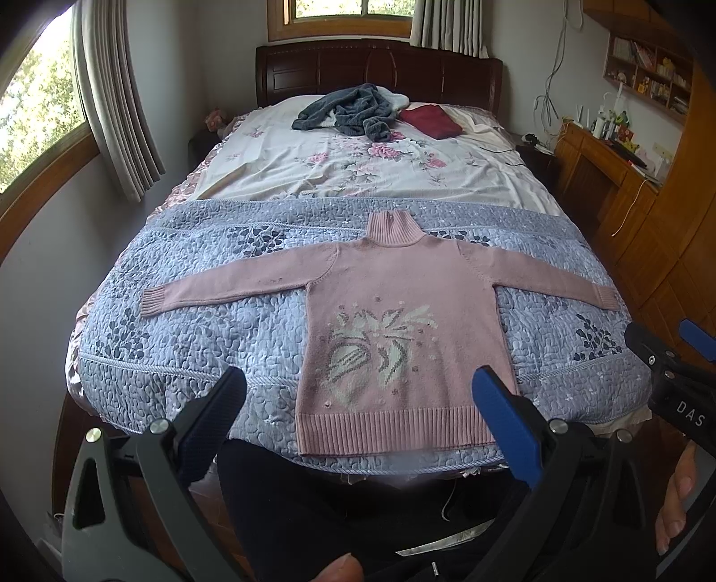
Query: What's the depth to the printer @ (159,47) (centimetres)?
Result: I don't see a printer.
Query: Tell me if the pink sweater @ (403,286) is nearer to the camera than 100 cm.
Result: Yes.
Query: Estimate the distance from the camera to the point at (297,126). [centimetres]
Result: I'd estimate 128.1 cm.
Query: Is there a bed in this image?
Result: Yes.
